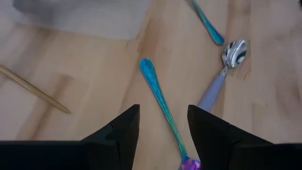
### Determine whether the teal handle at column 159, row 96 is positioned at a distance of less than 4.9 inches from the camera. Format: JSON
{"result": false}

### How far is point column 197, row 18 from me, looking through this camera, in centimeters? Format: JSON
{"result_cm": 27.0}

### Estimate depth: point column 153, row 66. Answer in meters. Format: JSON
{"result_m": 0.219}

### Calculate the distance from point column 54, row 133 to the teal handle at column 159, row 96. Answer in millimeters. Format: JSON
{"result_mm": 128}

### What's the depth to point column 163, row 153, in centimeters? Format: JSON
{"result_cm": 18.1}

